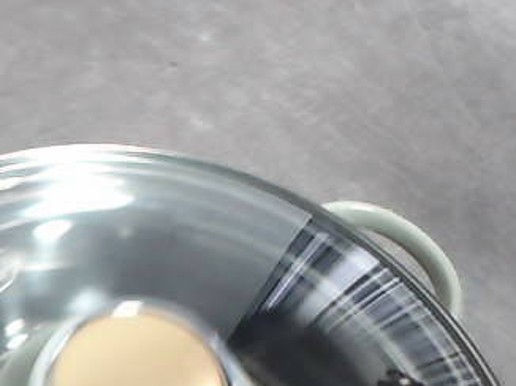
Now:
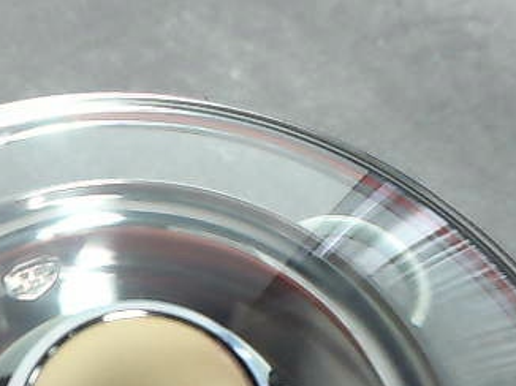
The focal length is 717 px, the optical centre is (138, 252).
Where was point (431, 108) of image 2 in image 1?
[413, 80]
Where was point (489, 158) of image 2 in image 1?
[476, 136]
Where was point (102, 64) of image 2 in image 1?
[55, 21]
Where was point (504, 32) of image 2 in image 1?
[484, 1]
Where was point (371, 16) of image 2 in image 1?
out of view
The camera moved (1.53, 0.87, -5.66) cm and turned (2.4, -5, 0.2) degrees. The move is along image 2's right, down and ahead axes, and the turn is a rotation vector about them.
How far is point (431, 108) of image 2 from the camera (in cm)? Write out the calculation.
Same point in image 1: (413, 80)
Lens distortion: small
With the camera's turn undone = (413, 80) rotated by (-2.4, 5, -0.2) degrees = (484, 104)
Disparity in x = 484 - 431 = 53 px
Pixels from centre = 484 - 138 = 346 px
Depth = (focal length * move right - pixels from centre * move ahead) / disparity = (717 * 1.53 - 346 * (-5.66)) / 53 = (1097.01 - (-1958.36)) / 53 = 3055.37 / 53 = 57.6 cm
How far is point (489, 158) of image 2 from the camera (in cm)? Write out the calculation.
Same point in image 1: (476, 136)
Lens distortion: small
With the camera's turn undone = (476, 136) rotated by (-2.4, 5, -0.2) degrees = (553, 161)
Disparity in x = 553 - 489 = 64 px
Pixels from centre = 553 - 138 = 415 px
Depth = (focal length * move right - pixels from centre * move ahead) / disparity = (717 * 1.53 - 415 * (-5.66)) / 64 = (1097.01 - (-2348.9)) / 64 = 3445.91 / 64 = 53.8 cm
